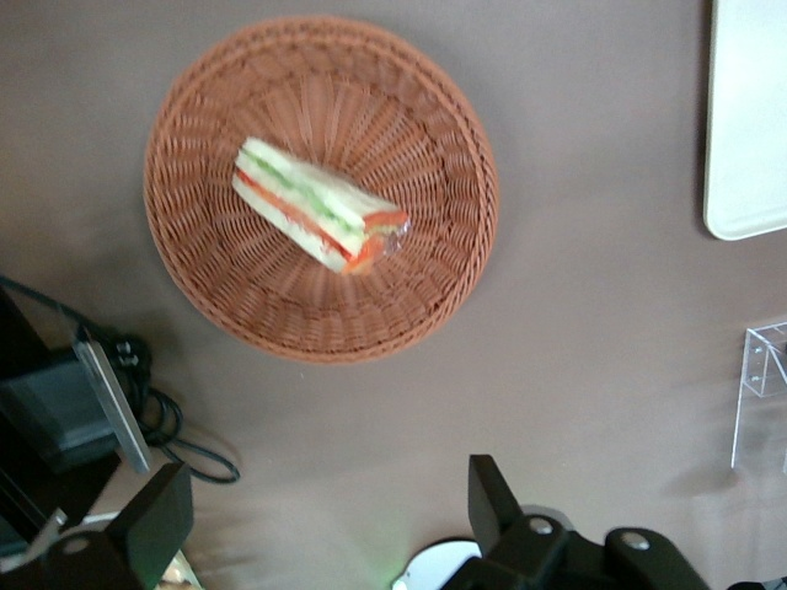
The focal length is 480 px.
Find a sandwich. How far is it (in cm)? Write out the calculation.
Pixel: (320, 205)
Opposite edges: (296, 244), (332, 174)
Apparent span = sqrt((332 - 296)^2 + (244 - 174)^2) = 79 px
Physical span: about 6.7 cm
Depth = focal length * physical span / apparent span = 480 * 6.7 / 79 = 40.7 cm
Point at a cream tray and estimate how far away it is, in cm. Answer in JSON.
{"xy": [747, 124], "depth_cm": 42.7}
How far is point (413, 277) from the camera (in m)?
0.461
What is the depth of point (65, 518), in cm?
44.6
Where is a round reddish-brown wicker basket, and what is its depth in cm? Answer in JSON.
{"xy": [246, 309], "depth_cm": 45.2}
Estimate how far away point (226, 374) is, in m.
0.517
